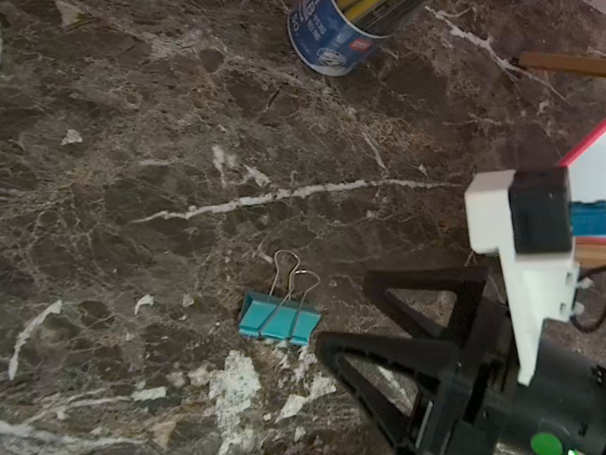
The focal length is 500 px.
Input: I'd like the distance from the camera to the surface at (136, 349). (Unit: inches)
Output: 13.0 in
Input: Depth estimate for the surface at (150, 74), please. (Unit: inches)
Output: 14.1 in
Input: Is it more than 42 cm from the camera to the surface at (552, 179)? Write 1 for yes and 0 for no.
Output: 0
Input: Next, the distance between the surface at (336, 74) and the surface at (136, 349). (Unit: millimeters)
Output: 237 mm
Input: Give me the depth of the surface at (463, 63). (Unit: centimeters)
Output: 47.8 cm
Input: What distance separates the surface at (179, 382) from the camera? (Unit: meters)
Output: 0.338 m
